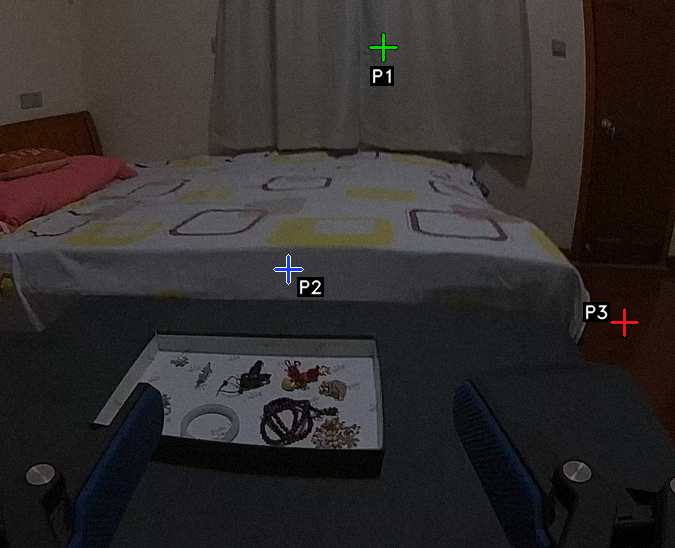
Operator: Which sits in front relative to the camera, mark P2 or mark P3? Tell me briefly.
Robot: Of mark P2 and mark P3, the camera is closer to mark P2.
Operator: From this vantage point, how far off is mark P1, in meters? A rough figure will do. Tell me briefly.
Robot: From the lens, mark P1 is about 1.8m away.
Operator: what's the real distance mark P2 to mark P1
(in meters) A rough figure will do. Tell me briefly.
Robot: From mark P2 to mark P1 it is 1.5m.
